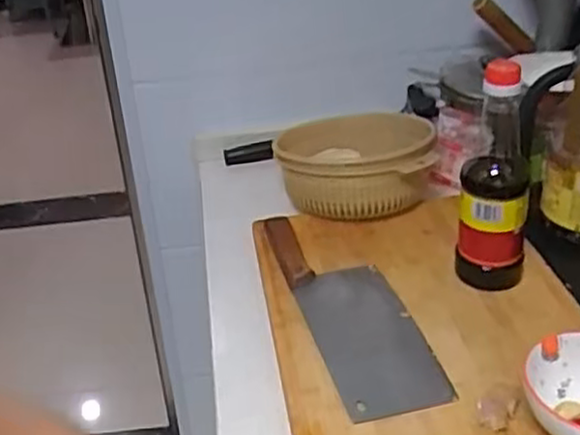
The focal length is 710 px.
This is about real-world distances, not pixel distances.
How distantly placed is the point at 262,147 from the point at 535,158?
37.9 centimetres

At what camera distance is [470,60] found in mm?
1026

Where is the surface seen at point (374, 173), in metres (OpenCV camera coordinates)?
(0.101, -0.053, 0.869)

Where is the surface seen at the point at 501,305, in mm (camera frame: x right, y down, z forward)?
(217, 91, 767)

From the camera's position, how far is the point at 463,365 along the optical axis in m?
0.691

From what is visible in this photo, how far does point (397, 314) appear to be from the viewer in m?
0.747

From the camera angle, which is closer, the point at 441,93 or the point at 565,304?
the point at 565,304

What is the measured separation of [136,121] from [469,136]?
72.4cm

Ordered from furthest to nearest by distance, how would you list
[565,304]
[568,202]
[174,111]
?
[174,111] → [568,202] → [565,304]

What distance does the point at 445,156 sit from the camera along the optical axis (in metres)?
0.983

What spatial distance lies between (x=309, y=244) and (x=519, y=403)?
312 millimetres

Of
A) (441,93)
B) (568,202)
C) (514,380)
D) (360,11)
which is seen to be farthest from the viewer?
(360,11)

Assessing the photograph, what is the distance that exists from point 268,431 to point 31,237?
1952 millimetres

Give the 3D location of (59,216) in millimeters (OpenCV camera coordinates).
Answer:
(-803, -5, 2429)

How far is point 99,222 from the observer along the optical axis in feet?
7.877

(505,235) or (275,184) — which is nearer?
(505,235)

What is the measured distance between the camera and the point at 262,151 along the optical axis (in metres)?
1.073

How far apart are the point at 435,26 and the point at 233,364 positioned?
93.9 cm

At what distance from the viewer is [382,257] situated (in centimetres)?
84.5

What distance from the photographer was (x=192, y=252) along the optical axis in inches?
46.75

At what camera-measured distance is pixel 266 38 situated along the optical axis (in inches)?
47.26

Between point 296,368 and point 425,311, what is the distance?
6.71 inches

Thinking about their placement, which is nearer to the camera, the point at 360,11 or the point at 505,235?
the point at 505,235
